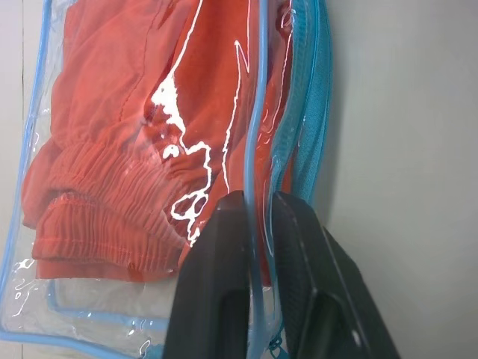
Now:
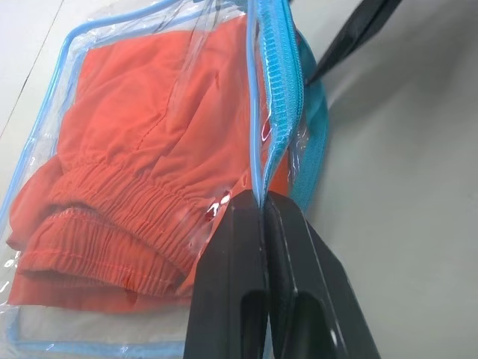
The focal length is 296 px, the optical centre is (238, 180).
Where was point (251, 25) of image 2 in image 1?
out of view
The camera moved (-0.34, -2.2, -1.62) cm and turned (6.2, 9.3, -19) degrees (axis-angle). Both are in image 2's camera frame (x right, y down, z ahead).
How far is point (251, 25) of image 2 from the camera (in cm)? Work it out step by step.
Match in image 1: out of view, so can't triangulate
Depth ≈ 12.9 cm
